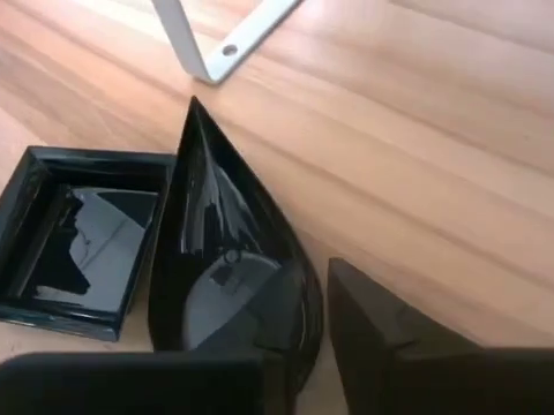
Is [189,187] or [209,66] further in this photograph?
[209,66]

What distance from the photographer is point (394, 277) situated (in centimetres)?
11.4

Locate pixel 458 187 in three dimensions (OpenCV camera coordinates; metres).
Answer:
(0.061, -0.007, 0.125)

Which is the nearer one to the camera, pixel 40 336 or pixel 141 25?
pixel 40 336

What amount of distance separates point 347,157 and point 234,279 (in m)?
0.061

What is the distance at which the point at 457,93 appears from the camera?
0.142 metres

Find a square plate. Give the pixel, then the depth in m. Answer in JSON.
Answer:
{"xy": [69, 247], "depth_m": 0.133}

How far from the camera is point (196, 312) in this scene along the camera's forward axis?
0.109 meters

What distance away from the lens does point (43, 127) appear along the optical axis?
0.168 meters

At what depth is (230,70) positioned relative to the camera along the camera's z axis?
0.540 ft

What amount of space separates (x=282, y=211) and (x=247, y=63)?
0.076 meters

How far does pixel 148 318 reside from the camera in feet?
0.362

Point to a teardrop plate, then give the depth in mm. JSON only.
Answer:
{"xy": [226, 277], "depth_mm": 111}

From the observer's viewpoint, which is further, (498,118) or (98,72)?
(98,72)

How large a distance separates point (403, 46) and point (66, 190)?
5.83 inches

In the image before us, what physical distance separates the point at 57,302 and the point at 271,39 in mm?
138

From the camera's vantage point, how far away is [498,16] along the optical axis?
6.21 inches

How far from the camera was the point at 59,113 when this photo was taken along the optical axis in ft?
0.560

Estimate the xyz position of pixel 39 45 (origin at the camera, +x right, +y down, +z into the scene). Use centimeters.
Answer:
(-12.4, -8.5, 19.7)
